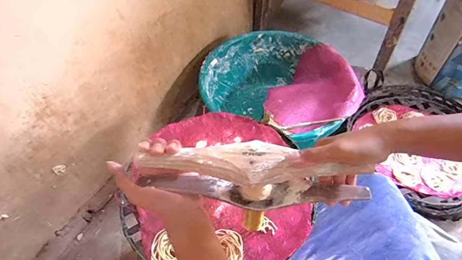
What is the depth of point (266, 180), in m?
0.372
